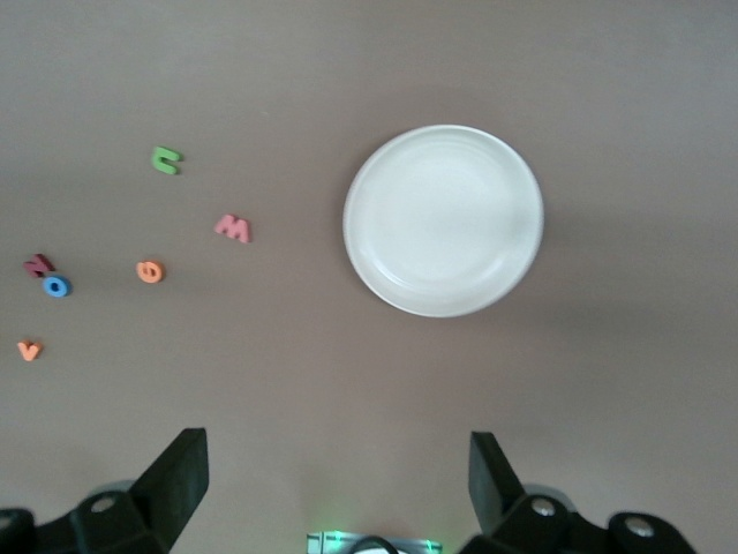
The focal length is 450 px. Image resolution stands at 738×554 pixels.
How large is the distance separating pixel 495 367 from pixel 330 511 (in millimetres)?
318

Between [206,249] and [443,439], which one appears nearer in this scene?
[206,249]

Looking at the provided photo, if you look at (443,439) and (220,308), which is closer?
(220,308)

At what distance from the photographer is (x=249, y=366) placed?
0.547 metres

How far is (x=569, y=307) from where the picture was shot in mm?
506

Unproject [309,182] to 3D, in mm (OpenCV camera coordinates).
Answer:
(-65, -100, 465)

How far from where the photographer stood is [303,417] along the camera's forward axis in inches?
22.48

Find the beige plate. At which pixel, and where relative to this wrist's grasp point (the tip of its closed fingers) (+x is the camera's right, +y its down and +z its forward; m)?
(444,219), offset (0.087, -0.122, 0.307)

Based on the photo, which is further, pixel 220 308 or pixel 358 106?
pixel 220 308

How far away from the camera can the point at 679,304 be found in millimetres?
501

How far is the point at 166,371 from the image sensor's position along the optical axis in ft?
1.813

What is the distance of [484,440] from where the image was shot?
138 mm

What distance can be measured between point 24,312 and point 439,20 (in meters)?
0.566

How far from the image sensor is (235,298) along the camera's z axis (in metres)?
0.514

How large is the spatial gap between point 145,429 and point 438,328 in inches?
16.07

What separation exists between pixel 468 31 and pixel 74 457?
2.345 feet

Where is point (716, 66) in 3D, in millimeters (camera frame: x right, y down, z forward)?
(323, -199, 416)

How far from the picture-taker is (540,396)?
21.63 inches
